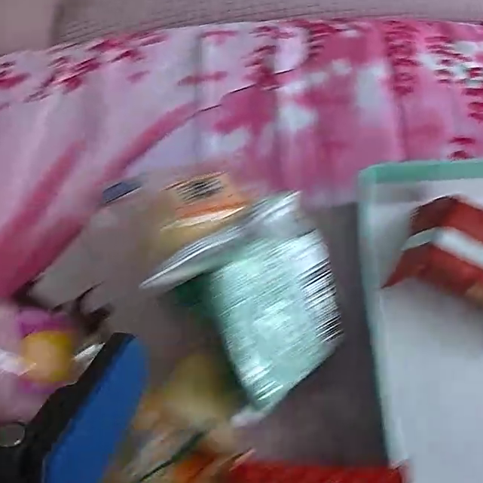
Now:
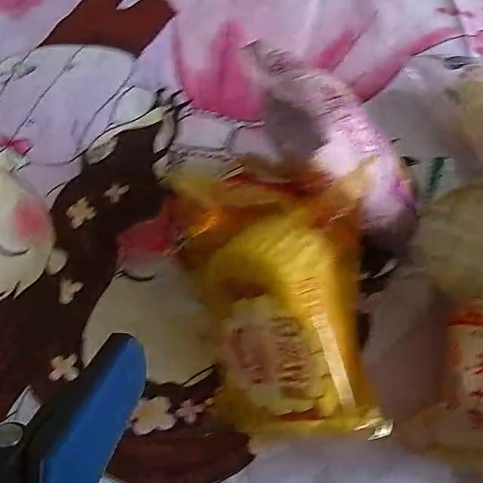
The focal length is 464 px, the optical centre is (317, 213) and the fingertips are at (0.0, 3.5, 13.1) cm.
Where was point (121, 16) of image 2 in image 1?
out of view
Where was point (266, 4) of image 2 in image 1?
out of view
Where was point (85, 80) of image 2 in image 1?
out of view
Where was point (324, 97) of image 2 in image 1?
out of view
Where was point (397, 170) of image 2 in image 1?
[24, 366]
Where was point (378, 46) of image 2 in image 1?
[97, 159]
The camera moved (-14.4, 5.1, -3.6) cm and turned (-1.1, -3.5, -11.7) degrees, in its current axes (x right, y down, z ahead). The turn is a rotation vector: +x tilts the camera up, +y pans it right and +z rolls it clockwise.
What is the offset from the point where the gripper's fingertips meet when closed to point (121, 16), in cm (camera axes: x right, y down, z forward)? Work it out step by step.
Match in image 1: out of view, so can't triangulate
Depth ≈ 26.9 cm
Right of the camera ≈ -13.0 cm
Down from the camera ≈ -13.0 cm
From the fingertips = (right, down, depth) − fingertips = (-13.0, -13.0, 26.9) − (0.0, 3.5, 13.1) = (-13.0, -16.5, 13.8) cm
Would the fingertips close on that exact spot? no
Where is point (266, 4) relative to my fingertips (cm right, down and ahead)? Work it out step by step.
Match in image 1: out of view, so can't triangulate
Depth ≈ 29.7 cm
Right of the camera ≈ -3.5 cm
Down from the camera ≈ -14.5 cm
From the fingertips = (right, down, depth) − fingertips = (-3.5, -14.5, 29.7) − (0.0, 3.5, 13.1) = (-3.5, -18.0, 16.6) cm
Would the fingertips close on that exact spot? no
